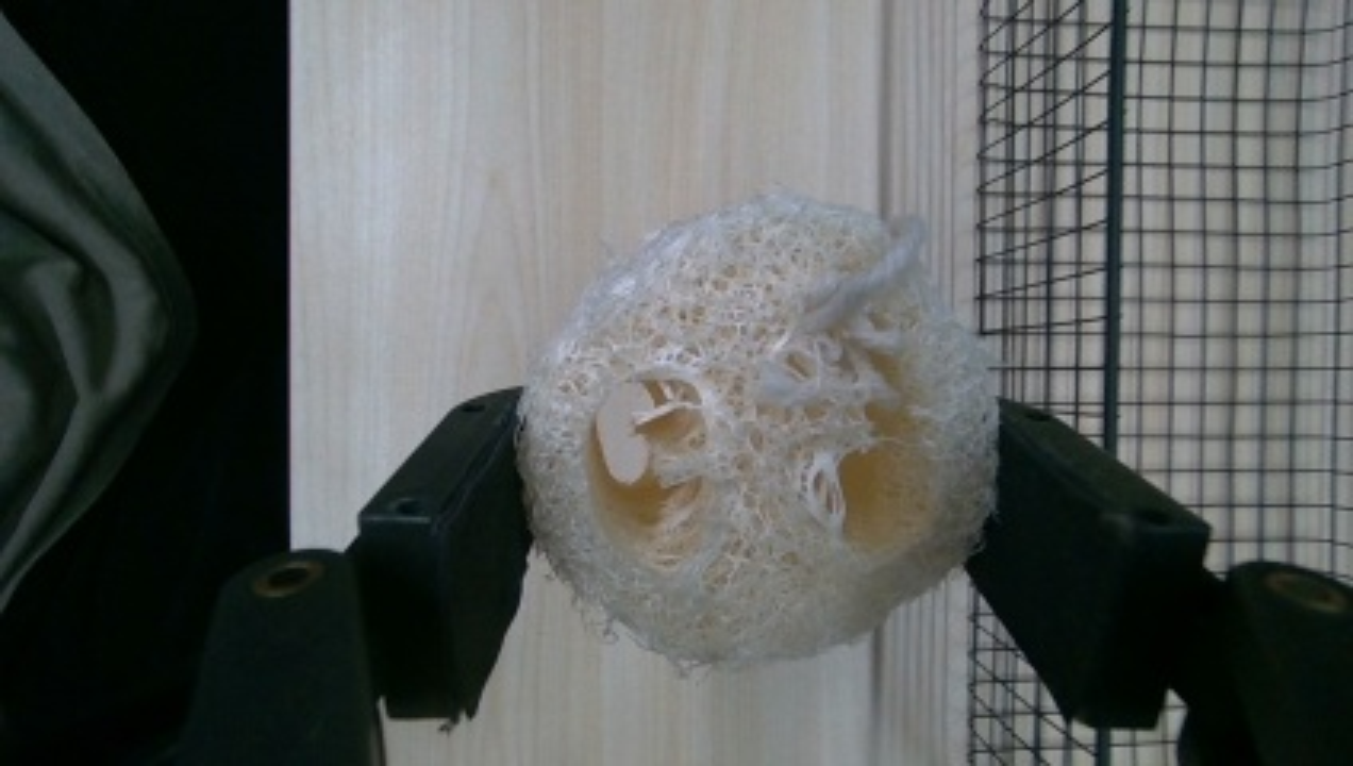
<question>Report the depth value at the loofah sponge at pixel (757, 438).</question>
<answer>3.1 in</answer>
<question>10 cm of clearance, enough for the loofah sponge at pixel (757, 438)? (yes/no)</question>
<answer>yes</answer>
